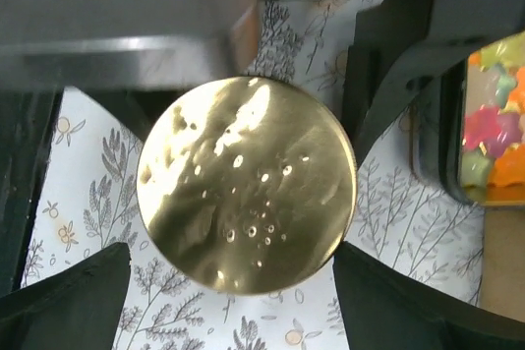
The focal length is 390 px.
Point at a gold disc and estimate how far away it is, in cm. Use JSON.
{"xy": [246, 180], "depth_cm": 14.0}
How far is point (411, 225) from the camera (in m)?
0.20
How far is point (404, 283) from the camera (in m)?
0.10
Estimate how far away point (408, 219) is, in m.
0.20
